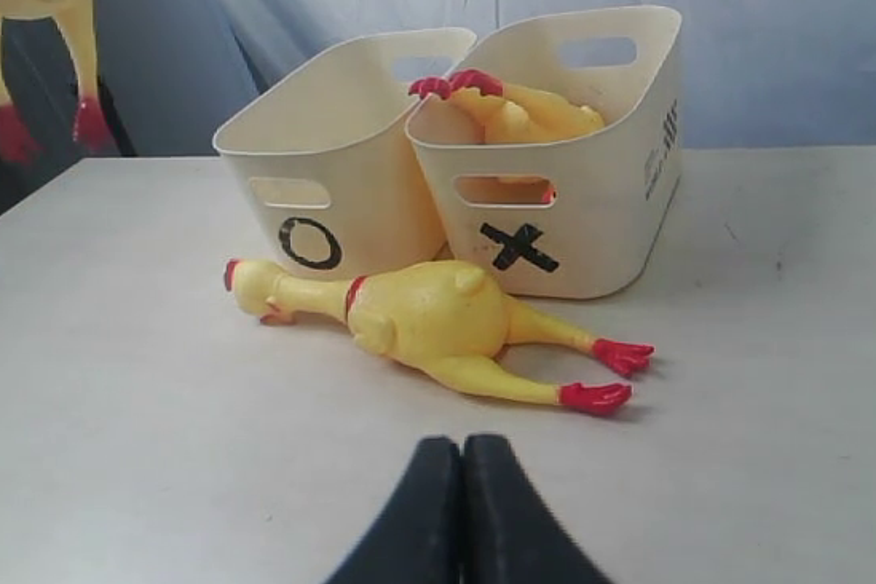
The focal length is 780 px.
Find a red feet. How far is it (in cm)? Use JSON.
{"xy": [603, 399], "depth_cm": 49.8}
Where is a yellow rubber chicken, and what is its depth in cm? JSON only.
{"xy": [441, 316], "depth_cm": 54.0}
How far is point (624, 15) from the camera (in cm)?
68.8
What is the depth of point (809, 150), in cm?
70.5
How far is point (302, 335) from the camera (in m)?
0.66
